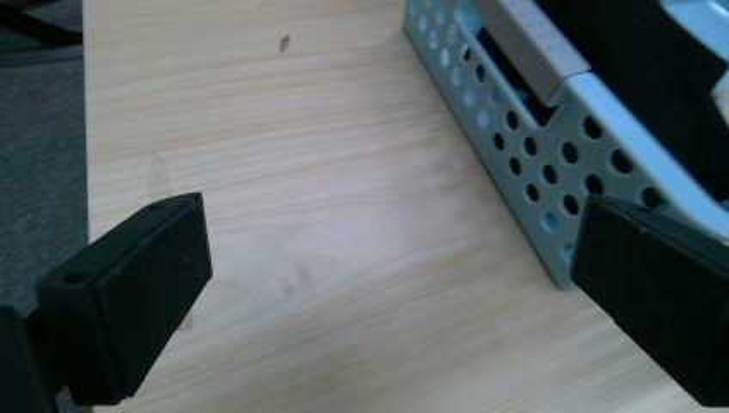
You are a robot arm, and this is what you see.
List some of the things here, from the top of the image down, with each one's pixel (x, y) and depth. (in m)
black cloth: [655, 67]; 0.178 m
light blue plastic basket: [545, 176]; 0.157 m

